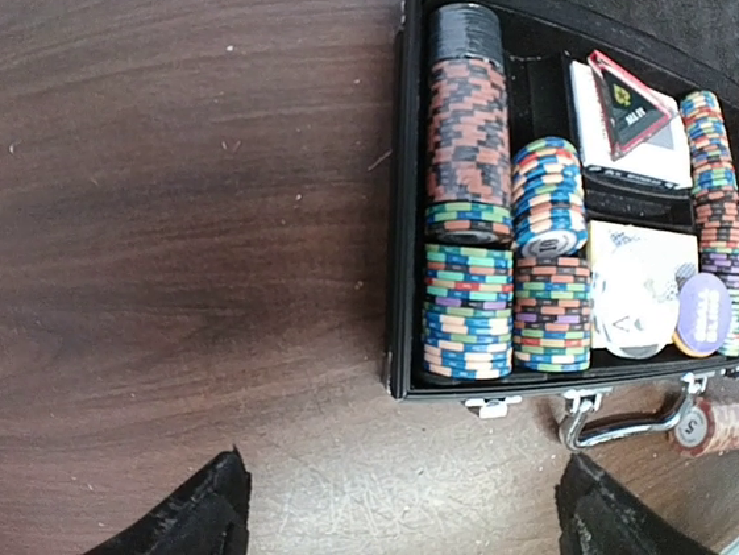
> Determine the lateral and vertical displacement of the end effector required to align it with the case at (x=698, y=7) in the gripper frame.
19.7 cm to the right / 14.5 cm up
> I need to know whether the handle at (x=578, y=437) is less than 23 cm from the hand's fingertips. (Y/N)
Y
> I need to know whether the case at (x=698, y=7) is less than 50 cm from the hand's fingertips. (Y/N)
Y
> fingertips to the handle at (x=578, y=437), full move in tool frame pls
9.7 cm to the right / 9.5 cm down / 9.3 cm forward
